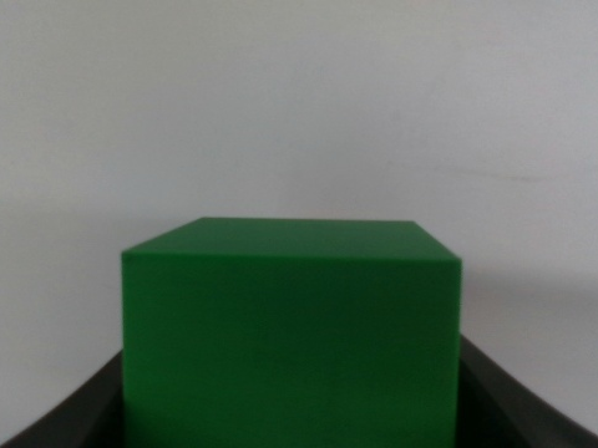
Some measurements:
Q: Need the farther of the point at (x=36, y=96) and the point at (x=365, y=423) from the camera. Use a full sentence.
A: Of the point at (x=36, y=96) and the point at (x=365, y=423), the one sitting further away is the point at (x=36, y=96).
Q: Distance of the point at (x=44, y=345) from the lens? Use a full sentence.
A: The distance between the lens and the point at (x=44, y=345) is 19.0 centimeters.
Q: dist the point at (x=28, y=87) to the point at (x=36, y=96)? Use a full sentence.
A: The estimated distance from the point at (x=36, y=96) to the point at (x=28, y=87) is 0.4 centimeters.
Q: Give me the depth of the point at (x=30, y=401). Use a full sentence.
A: The z-distance from the camera to the point at (x=30, y=401) is 19.3 centimeters.
